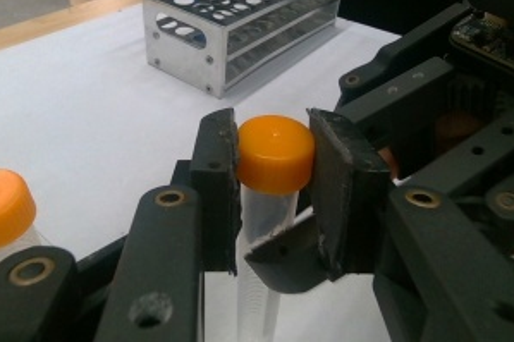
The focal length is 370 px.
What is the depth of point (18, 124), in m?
0.310
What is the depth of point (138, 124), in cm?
32.0
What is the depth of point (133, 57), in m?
0.408
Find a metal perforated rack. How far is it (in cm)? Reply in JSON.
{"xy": [232, 18], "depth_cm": 32.5}
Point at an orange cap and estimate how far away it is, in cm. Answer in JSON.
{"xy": [275, 140], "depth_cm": 9.2}
